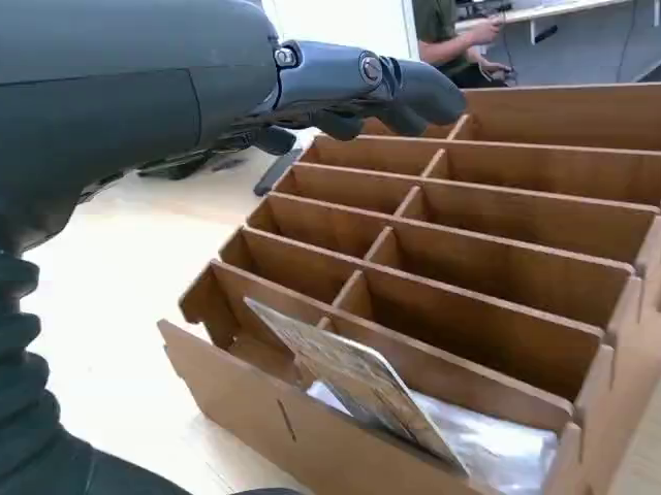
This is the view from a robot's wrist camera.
what is distance of the surface at <647, 276> to the camera
Give it in meters. Use a full sentence.
From the lens, the surface at <647, 276> is about 0.144 m away.
I need to know: is the surface at <444, 416> over 0.3 m from the camera? Yes or no?
no
does the surface at <595, 213> sit closer to the lens than the surface at <275, 223> does
Yes or no?
yes
Tell me the distance between the camera and the surface at <597, 73>. Give it in meters. Use a full sentence.
In camera coordinates, the surface at <597, 73> has a depth of 2.640 m.
What depth does the camera see the surface at <467, 252> at? Give it in meters. Use a full sentence.
From the viewpoint of this photo, the surface at <467, 252> is 0.187 m away.
What's the range from the camera to the surface at <572, 350>? Give it in meters. Use a full sentence.
The scene depth at the surface at <572, 350> is 0.147 m.
